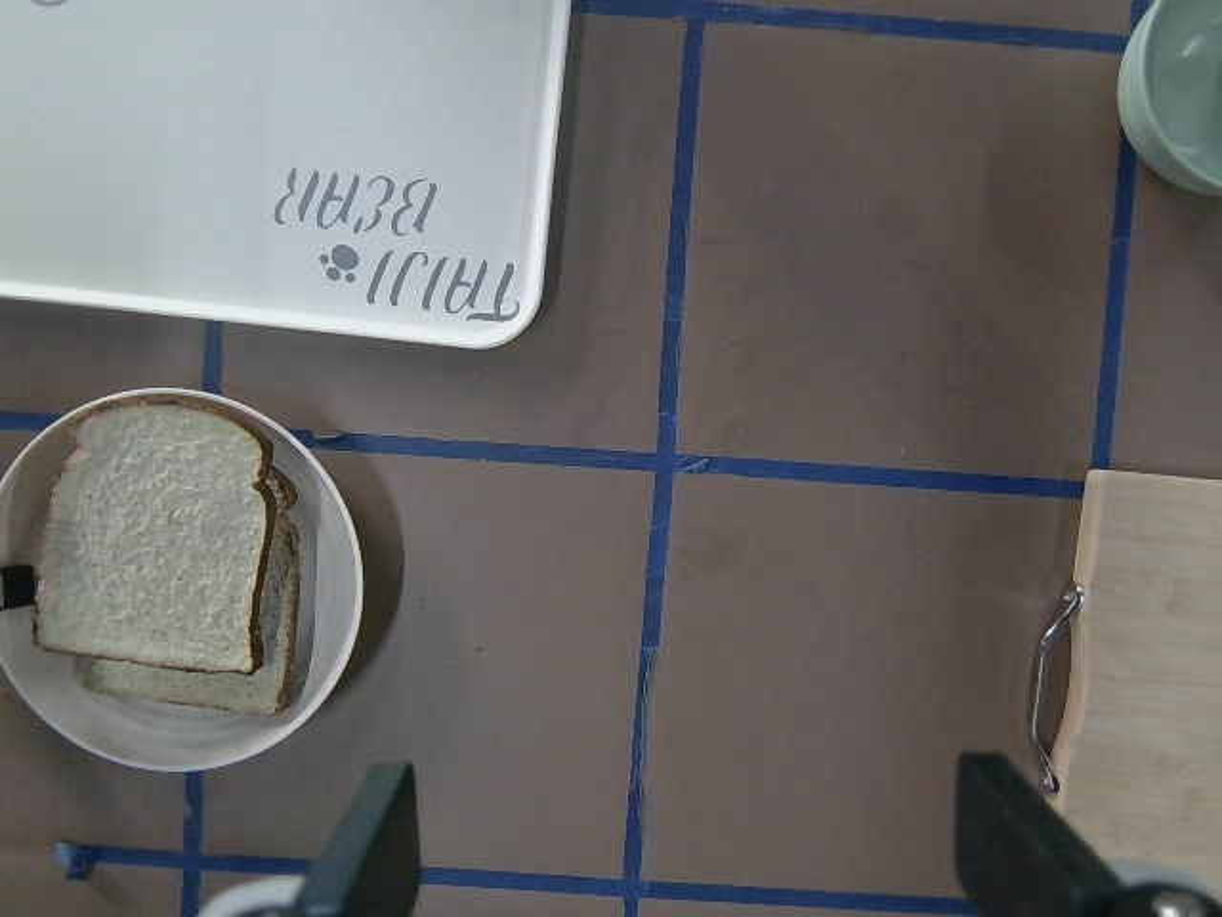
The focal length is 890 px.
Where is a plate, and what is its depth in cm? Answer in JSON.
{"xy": [142, 734], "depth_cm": 46.8}
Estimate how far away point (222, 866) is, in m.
0.487
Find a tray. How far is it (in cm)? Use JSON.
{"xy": [287, 163], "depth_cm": 46.4}
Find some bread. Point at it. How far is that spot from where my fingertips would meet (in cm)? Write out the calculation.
Where the fingertips would meet: pixel (680, 778), depth: about 16.0 cm
Bread: pixel (163, 497), depth: about 43.2 cm
Forward = object depth - fingertip depth = 43.2 - 16.0 = 27.2 cm
Right of the fingertips: about -23.2 cm
Down from the fingertips: about -3.9 cm
Total distance = sqrt(forward^2 + right^2 + down^2) = sqrt(27.2^2 + (-23.2)^2 + (-3.9)^2) = 36.0 cm
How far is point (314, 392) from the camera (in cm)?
47.3
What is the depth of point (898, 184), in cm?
46.9
